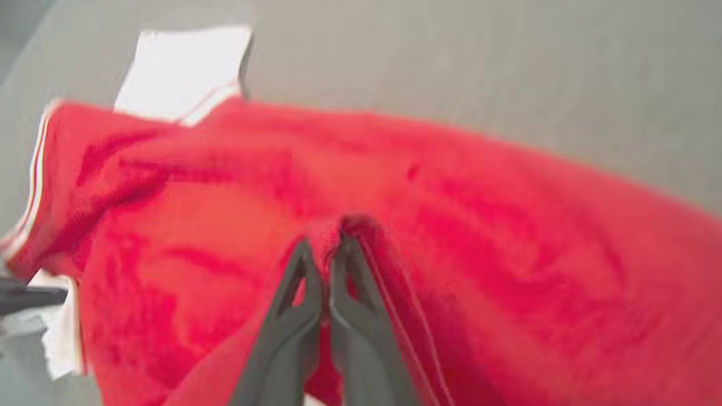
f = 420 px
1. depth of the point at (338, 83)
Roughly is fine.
Roughly 0.27 metres
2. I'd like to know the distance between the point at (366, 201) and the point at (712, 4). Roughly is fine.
Roughly 0.19 metres
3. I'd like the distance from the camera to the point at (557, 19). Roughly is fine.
Roughly 0.24 metres
